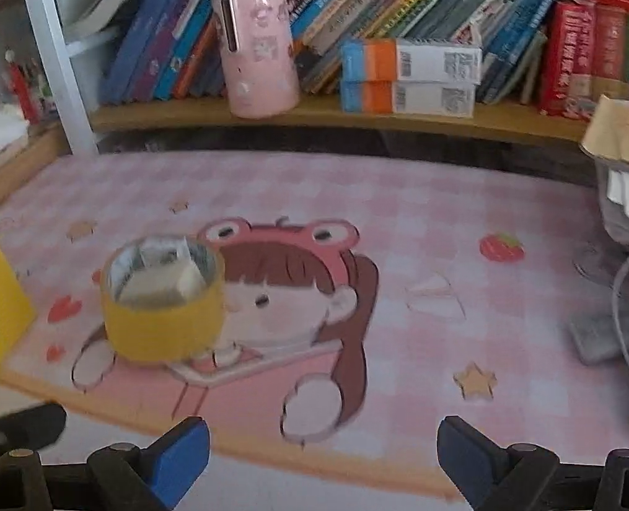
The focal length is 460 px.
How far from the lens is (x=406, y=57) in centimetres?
44.5

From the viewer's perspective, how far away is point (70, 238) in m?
0.437

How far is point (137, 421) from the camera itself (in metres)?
0.253

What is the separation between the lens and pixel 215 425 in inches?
9.75

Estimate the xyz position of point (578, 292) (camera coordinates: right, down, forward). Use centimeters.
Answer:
(19.6, 2.2, 30.3)

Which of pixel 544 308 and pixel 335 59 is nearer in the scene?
pixel 544 308

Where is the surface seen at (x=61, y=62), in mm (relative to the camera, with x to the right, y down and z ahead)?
(-355, -284, 545)

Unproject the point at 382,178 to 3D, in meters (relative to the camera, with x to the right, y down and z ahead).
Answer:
(0.067, -0.078, 0.455)

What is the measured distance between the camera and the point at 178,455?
0.098 meters

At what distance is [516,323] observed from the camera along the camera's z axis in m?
0.287

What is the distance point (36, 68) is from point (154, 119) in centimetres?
47.9

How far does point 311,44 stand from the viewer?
0.536 m

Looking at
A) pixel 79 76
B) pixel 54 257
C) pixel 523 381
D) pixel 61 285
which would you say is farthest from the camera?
pixel 79 76

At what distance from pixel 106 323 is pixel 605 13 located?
59.1 cm

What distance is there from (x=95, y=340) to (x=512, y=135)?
0.446 m

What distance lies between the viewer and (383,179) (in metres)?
0.455

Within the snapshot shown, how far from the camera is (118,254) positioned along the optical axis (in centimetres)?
29.3

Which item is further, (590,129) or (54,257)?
(54,257)

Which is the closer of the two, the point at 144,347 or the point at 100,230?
the point at 144,347

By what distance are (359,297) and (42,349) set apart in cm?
24.7

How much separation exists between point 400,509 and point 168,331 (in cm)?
16.5

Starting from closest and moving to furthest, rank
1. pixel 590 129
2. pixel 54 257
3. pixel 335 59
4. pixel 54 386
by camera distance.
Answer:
pixel 54 386 → pixel 590 129 → pixel 54 257 → pixel 335 59

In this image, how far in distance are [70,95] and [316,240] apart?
46.2 centimetres
